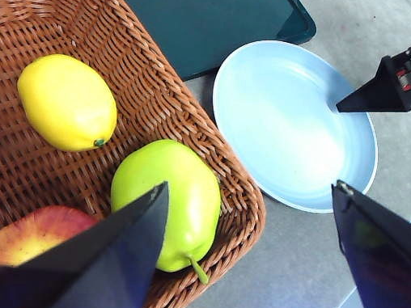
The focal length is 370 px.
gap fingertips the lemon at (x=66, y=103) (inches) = 7
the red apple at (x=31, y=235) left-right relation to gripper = left
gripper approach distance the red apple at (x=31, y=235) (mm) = 42
